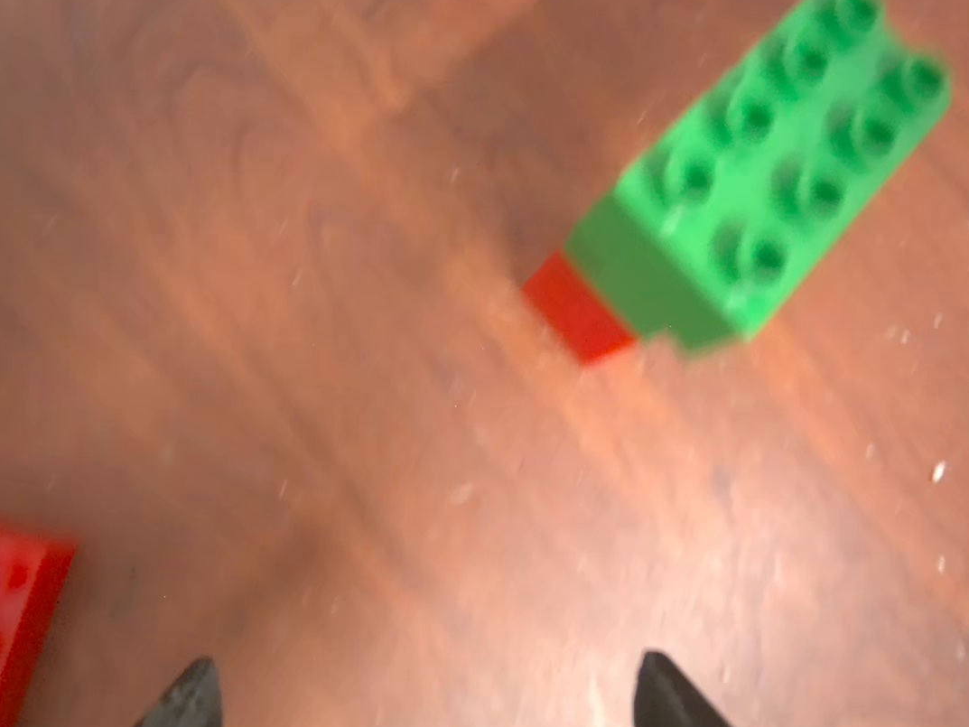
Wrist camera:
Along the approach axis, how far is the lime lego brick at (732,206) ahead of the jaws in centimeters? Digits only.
3.4
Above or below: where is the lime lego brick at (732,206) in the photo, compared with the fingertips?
above
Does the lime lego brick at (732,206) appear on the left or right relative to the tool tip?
right
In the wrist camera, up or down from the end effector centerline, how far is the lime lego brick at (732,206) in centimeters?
6.0 up
